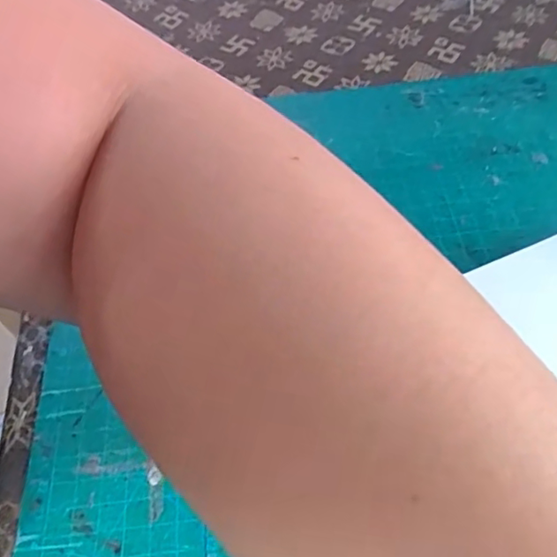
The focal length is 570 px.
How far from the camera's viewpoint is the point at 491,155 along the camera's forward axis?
1.010 ft

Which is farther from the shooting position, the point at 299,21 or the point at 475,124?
the point at 299,21

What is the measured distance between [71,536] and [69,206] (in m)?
0.139

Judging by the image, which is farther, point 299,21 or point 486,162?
point 299,21

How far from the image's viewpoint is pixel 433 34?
0.387 metres

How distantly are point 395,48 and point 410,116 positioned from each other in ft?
0.245

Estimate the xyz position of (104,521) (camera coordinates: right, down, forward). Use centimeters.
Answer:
(-6.5, 9.1, 21.5)

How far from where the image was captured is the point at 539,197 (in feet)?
0.962

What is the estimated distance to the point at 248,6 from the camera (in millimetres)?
425

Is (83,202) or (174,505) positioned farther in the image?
(174,505)

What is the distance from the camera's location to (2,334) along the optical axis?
118.9 cm

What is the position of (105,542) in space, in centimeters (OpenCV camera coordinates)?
(-6.3, 9.7, 21.1)

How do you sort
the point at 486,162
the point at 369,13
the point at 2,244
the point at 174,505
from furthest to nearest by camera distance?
the point at 369,13, the point at 486,162, the point at 174,505, the point at 2,244

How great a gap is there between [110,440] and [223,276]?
0.123 m

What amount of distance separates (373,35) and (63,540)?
352 millimetres

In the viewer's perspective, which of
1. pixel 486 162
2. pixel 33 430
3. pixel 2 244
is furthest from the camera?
pixel 486 162

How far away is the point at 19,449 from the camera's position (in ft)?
0.777

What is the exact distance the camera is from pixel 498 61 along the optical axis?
0.368m

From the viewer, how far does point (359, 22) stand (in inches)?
15.89

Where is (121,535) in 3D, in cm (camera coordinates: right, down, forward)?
(-5.8, 9.5, 21.2)

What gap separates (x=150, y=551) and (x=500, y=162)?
0.821 ft

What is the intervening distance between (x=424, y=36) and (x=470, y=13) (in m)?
0.044

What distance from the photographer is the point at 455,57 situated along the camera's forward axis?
0.373 meters
